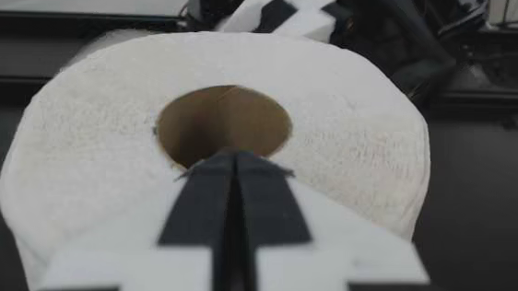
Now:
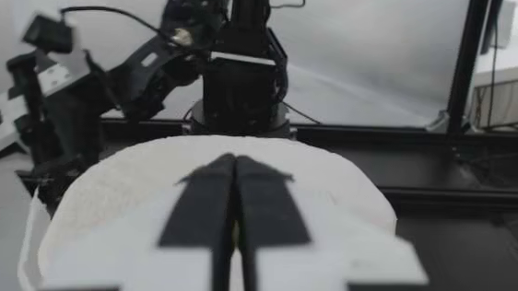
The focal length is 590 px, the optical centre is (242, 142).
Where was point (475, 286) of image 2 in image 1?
[483, 192]
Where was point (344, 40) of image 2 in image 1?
out of view
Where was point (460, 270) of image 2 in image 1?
[469, 174]
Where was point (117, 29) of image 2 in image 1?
out of view
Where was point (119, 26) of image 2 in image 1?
out of view
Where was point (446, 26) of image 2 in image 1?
out of view
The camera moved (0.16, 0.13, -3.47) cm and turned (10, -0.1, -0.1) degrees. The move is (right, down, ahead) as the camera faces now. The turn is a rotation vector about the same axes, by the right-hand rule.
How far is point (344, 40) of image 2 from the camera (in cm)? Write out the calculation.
In image 1: out of view, so can't triangulate
Depth by eye ≈ 81.3 cm
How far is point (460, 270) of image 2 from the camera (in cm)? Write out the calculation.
In image 1: (469, 174)
Lens distortion: small
Without the rotation = (469, 174) rotated by (-10, 0.1, 0.1) degrees = (476, 280)
Disparity in x = 476 − 460 = 16 px
Pixels from centre = 476 − 242 = 234 px
Depth = (focal length × move right − pixels from centre × move ahead) ÷ disparity = (590 × 0.16 − 234 × (-3.47)) ÷ 16 = (94.4 − (-811.98)) ÷ 16 = 906.38 ÷ 16 = 56.6 cm
